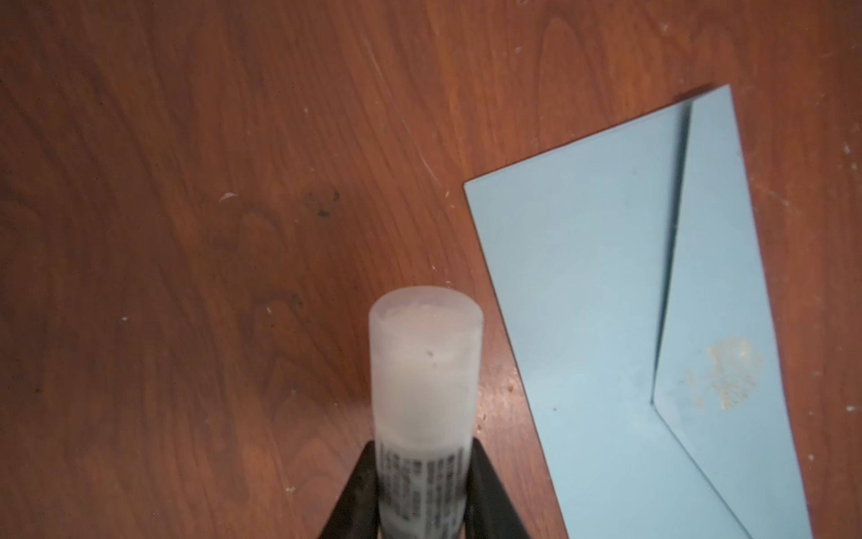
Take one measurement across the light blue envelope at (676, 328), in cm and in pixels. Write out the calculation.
Actual size ≈ 11.5 cm
Opposite edges: (516, 358), (770, 311)
Size in pixels = √((770 - 516)² + (358 - 311)²) = 258 px
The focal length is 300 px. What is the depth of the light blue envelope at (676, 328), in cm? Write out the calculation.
Distance = focal length · actual size / size in pixels = 300 · 11.5 / 258 = 13.4 cm
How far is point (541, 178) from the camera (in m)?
0.124
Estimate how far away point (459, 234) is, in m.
0.126
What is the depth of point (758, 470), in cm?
14.2
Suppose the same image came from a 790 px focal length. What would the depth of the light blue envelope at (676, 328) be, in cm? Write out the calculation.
Distance = focal length · actual size / size in pixels = 790 · 11.5 / 258 = 35.2 cm
